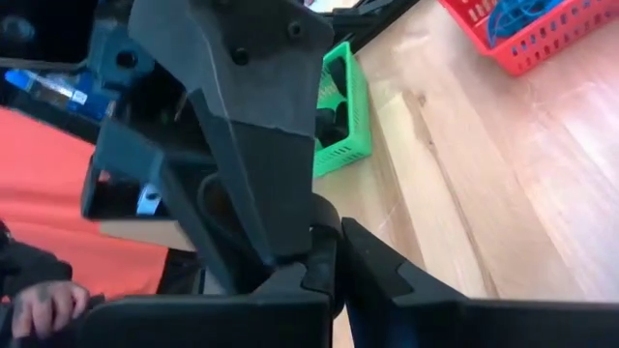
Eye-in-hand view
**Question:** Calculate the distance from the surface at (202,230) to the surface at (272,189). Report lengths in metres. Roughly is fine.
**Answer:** 0.03 m

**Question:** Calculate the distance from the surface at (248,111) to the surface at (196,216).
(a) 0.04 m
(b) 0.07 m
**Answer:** a

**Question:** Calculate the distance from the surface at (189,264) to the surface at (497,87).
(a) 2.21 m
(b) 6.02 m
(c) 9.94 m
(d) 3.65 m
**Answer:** a

